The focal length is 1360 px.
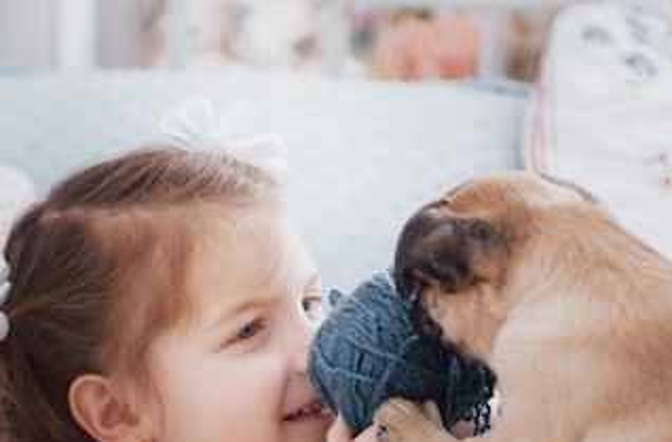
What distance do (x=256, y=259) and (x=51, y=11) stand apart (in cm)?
122

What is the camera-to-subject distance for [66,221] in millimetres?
1085

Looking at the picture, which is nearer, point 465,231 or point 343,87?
point 465,231

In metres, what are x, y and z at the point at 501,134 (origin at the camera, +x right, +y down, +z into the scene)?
(0.19, -0.10, 1.59)

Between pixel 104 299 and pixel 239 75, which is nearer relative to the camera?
pixel 104 299

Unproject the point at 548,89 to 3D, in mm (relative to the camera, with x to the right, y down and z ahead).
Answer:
(243, -149, 1571)

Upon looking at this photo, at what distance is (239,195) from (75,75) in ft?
2.06

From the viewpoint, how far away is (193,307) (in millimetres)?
1017

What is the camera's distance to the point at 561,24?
1648 mm

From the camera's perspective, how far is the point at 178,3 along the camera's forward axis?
2.03 meters

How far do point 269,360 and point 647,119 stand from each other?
68cm

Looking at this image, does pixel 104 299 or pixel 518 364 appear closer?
pixel 518 364

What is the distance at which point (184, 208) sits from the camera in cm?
106

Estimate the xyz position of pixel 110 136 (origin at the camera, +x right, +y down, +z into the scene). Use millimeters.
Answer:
(-246, -92, 1504)

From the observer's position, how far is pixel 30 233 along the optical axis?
1112 millimetres

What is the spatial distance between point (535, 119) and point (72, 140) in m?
0.52

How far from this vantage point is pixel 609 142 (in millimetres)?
1487

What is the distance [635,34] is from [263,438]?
847 millimetres

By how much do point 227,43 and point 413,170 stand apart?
1.18 metres

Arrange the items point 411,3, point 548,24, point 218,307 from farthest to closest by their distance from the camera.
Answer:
point 548,24, point 411,3, point 218,307

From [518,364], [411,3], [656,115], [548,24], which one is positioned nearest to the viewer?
[518,364]

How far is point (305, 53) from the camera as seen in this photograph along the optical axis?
2.64m

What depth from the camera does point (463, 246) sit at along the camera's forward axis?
2.51 feet
